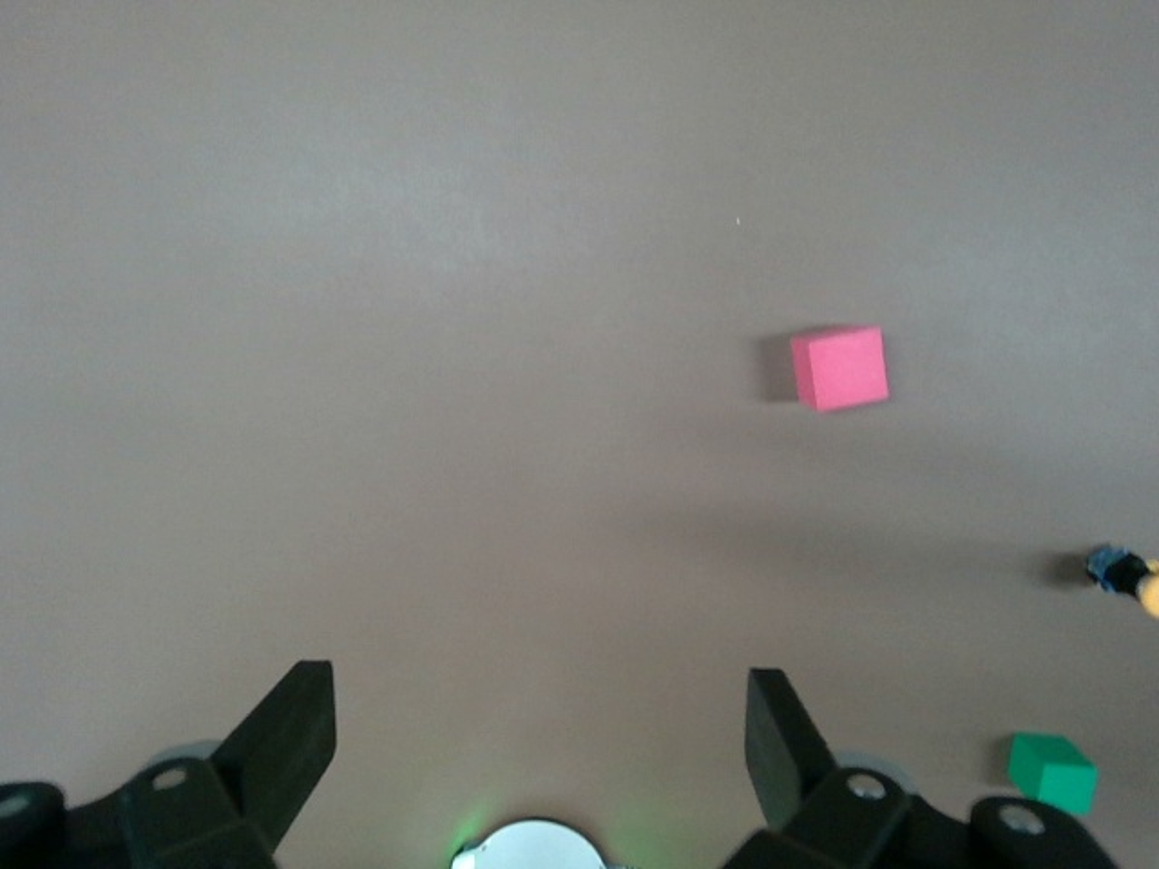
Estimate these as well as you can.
1. If we keep only the pixel columns to the right of the green cube seen at (x=1047, y=770)'s center, is the red foam cube seen at (x=839, y=362)'s center kept?
A. yes
B. no
B
2. Starting above the green cube seen at (x=1047, y=770), does the gripper need to move left in the image to reach the red foam cube seen at (x=839, y=362)?
A. yes
B. no
A
